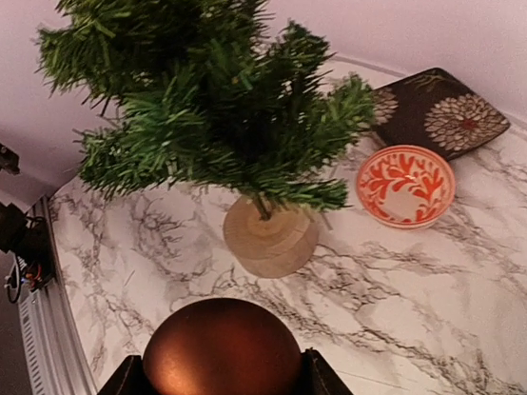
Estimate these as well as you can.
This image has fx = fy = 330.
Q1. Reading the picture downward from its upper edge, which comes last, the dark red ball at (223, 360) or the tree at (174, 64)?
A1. The dark red ball

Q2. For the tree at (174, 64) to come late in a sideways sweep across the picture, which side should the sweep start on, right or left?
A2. Right

